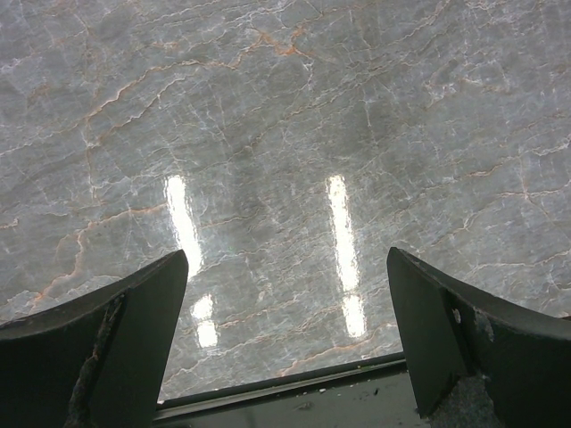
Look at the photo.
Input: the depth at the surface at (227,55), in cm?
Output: It's roughly 29.1 cm from the lens.
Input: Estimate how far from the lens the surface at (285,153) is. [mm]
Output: 308 mm, roughly.
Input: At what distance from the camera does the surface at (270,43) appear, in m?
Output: About 0.294 m.
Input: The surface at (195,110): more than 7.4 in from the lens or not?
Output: yes
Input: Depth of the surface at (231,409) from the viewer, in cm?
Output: About 33.7 cm.
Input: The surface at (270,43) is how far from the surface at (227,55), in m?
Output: Straight line: 0.038 m.
